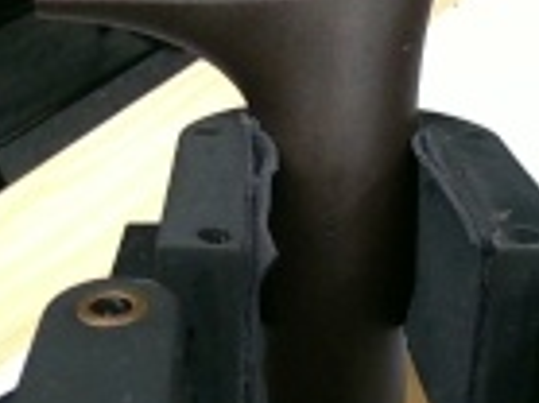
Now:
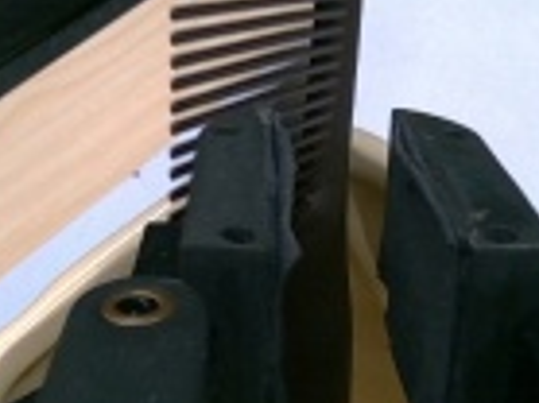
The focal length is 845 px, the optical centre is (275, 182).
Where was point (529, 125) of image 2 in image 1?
hidden
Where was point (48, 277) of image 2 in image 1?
hidden
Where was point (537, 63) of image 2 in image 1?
hidden
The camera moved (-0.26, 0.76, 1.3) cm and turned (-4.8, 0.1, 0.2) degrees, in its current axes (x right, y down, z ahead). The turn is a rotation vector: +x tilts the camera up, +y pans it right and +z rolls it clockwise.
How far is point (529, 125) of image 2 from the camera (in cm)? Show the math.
Match in image 1: hidden, so can't triangulate
Depth by eye ~ 28.8 cm
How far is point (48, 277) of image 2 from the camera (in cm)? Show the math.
Match in image 1: hidden, so can't triangulate
Depth by eye ~ 26.5 cm
